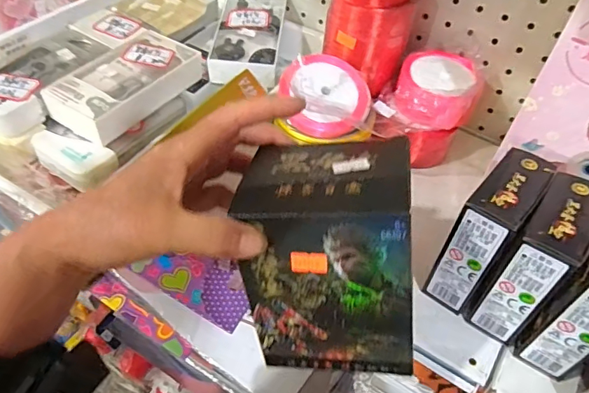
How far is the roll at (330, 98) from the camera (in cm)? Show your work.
Opposite edges: (278, 93), (370, 93)
Physical size ≈ 8.7 cm
Size in pixels = 370 − 278 = 92 px
Focal length ≈ 480 px
Distance = focal length × physical size ÷ size in pixels = 480 × 8.7 ÷ 92 = 45.4 cm
